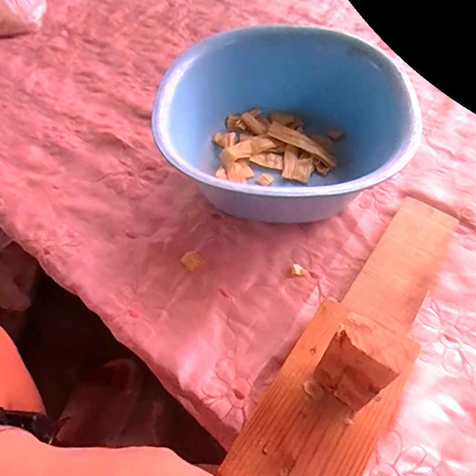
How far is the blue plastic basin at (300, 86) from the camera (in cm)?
42.2
